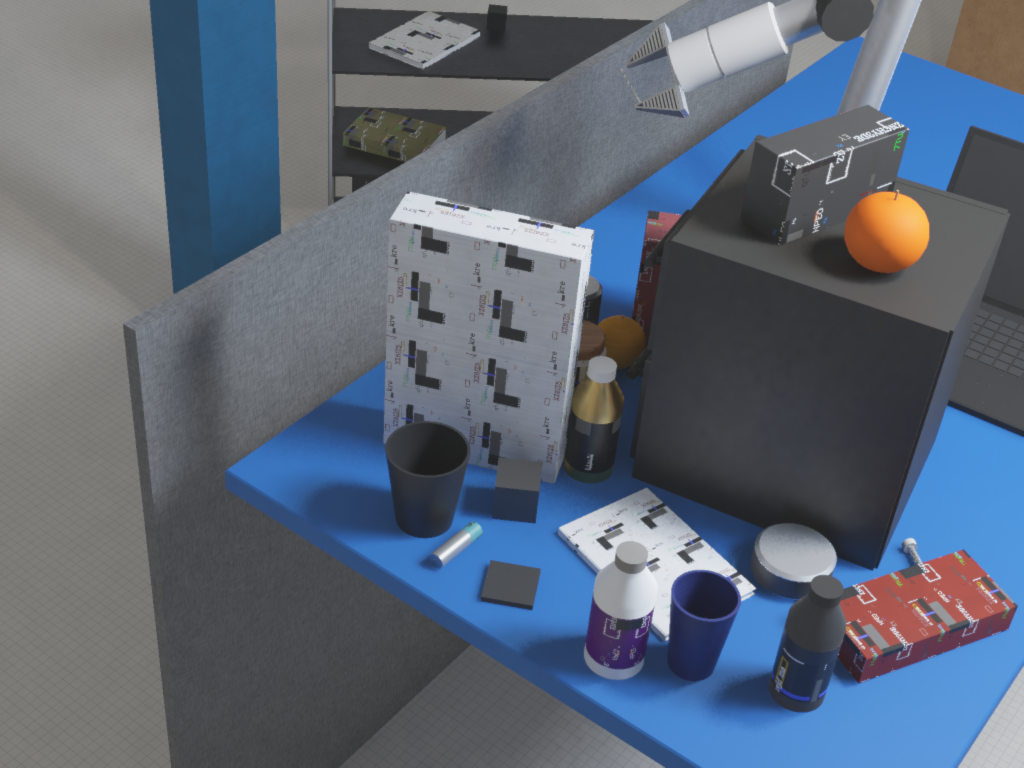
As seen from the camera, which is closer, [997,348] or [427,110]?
[997,348]

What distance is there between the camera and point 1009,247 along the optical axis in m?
1.953

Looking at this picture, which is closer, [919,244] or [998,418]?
[919,244]

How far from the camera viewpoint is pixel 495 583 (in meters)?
1.529

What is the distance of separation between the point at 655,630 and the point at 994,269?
0.782 meters

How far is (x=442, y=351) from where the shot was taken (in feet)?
5.221

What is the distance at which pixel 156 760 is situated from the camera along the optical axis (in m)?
2.467

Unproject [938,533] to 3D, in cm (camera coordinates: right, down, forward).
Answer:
(46.7, 16.4, 164.7)

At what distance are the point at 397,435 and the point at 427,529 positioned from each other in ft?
0.339

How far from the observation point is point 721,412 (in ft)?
5.158

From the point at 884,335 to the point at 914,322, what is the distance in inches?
1.34

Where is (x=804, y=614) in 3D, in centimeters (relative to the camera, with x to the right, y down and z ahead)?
(26.8, 21.1, 137.7)

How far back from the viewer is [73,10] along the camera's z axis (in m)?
4.560

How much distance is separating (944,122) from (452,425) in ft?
3.796

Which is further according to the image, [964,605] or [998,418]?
[998,418]

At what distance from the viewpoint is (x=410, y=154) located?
11.407 ft

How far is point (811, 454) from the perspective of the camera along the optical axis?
1.547 m
